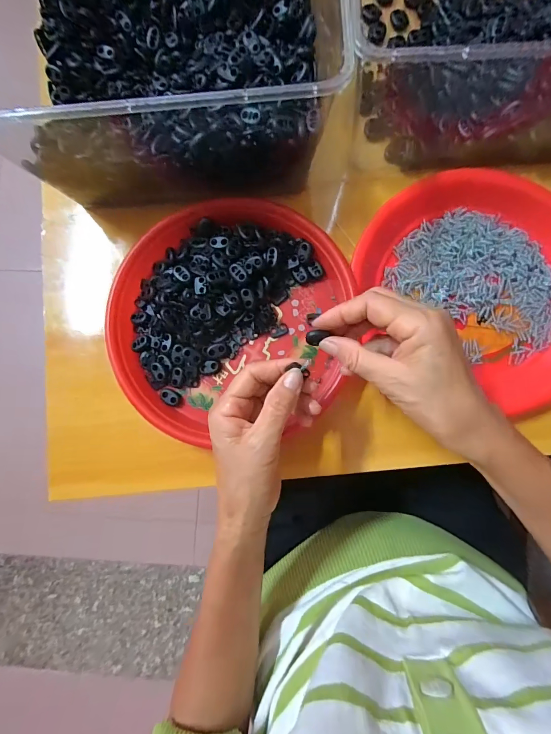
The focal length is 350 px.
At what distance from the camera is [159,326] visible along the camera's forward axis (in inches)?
13.92

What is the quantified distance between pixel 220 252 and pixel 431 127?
0.240 m

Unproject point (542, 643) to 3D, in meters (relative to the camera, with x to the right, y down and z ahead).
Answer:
(0.176, 0.183, 0.232)

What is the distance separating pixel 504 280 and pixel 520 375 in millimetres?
94

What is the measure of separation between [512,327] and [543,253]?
81mm

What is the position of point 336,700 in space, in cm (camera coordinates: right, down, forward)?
(3.6, 19.4, 20.5)

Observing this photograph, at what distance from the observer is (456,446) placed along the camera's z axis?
231 mm

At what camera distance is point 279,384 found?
0.259 m

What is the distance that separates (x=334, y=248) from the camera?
33.9 cm

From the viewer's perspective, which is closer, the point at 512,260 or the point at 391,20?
the point at 512,260

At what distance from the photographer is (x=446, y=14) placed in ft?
1.237

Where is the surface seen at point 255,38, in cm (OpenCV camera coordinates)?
(-1.9, -31.3, 33.6)

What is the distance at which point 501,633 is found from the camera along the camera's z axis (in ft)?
0.831

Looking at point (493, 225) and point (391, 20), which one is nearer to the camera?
point (493, 225)

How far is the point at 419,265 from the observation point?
0.351m

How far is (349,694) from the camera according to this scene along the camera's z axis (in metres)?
0.206

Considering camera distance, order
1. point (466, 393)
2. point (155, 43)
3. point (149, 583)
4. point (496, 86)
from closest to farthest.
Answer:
point (466, 393)
point (496, 86)
point (155, 43)
point (149, 583)

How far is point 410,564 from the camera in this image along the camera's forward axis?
12.60 inches

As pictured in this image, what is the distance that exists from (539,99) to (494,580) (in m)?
0.443

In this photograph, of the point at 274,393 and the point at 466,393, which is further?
the point at 274,393

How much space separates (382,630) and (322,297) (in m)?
0.287

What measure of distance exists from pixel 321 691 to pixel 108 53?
584 mm

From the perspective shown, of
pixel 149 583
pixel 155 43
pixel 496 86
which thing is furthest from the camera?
pixel 149 583
